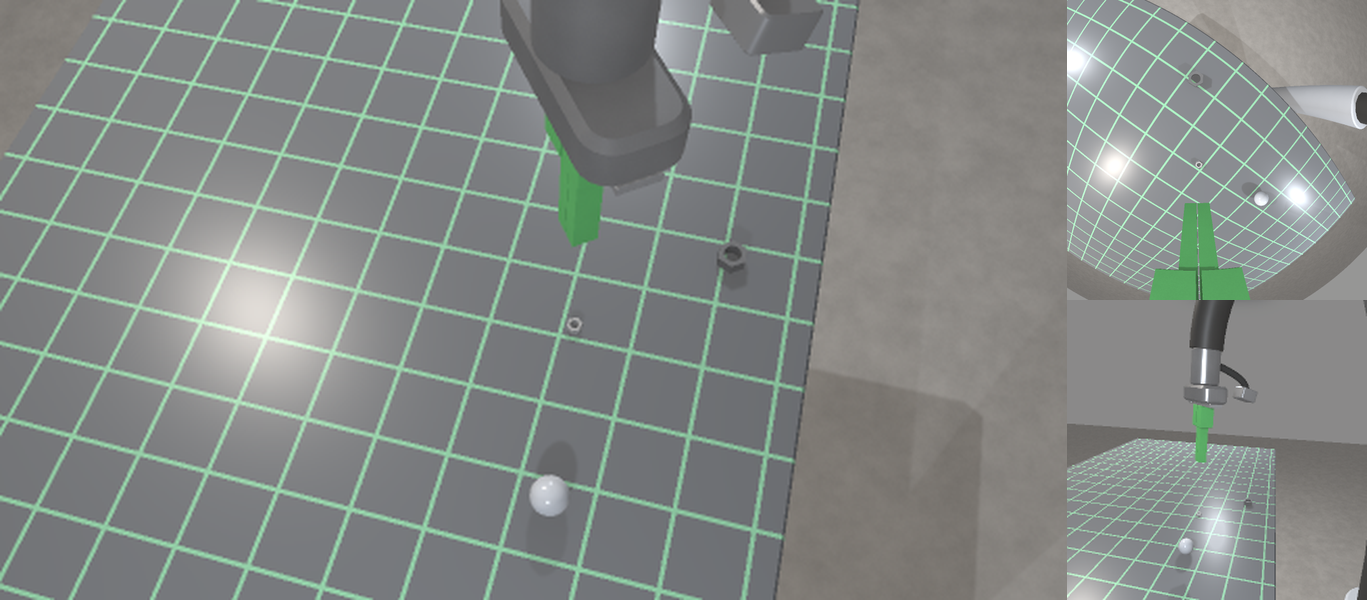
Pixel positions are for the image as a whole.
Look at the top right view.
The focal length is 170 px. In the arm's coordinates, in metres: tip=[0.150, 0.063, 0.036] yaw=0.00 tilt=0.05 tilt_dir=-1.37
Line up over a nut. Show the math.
Nut: at (1199, 165)
Going straight down, the gripper lands at: (1195, 160)
Error right in the image ≈ 0.006 m
Error up in the image ≈ -0.008 m
Image right, in the arm's axes = (cos(yaw), sin(yaw)) = (cos(0.00), sin(0.00)) = (1.000, 0.000)
Image up, in the arm's axes = (-sin(yaw), cos(yaw)) = (0.000, 1.000)
Move = error right · image right + error up · image up = 0.006 · (1.000, 0.000) + (-0.008) · (0.000, 1.000) = (0.006, -0.008) m
New position = tip + move = (0.150, 0.063) + (0.006, -0.008) = (0.156, 0.055) m
Length of the move = √(0.006² + (-0.008)²) = 0.010 m
Lined up before moving (within 0.02 m)? 0.010 < 0.02, so yes
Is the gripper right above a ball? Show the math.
Ball: at (1260, 198)
Going straight down, the gripper lands at: (1195, 160)
Error right in the image ≈ 0.107 m
Error up in the image ≈ -0.061 m
Image right, in the arm's axes = (cos(yaw), sin(yaw)) = (cos(0.00), sin(0.00)) = (1.000, 0.000)
Image up, in the arm's axes = (-sin(yaw), cos(yaw)) = (0.000, 1.000)
Move = error right · image right + error up · image up = 0.107 · (1.000, 0.000) + (-0.061) · (0.000, 1.000) = (0.107, -0.061) m
New position = tip + move = (0.150, 0.063) + (0.107, -0.061) = (0.257, 0.002) m
Length of the move = √(0.107² + (-0.061)²) = 0.123 m
Lined up (within 0.02 m)? 0.123 ≥ 0.02, so no
